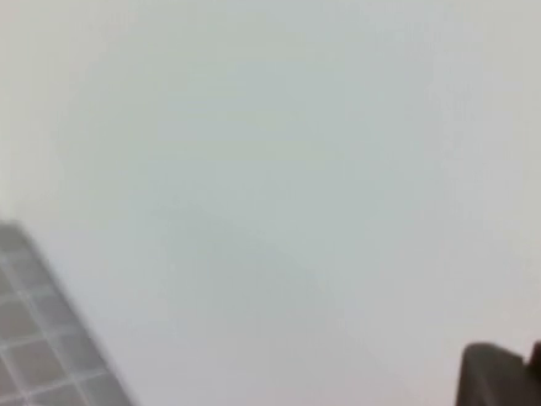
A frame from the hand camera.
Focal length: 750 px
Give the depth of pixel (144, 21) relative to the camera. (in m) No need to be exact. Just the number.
0.50
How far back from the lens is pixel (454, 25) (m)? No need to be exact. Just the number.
0.34
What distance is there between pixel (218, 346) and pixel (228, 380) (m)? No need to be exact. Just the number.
0.02
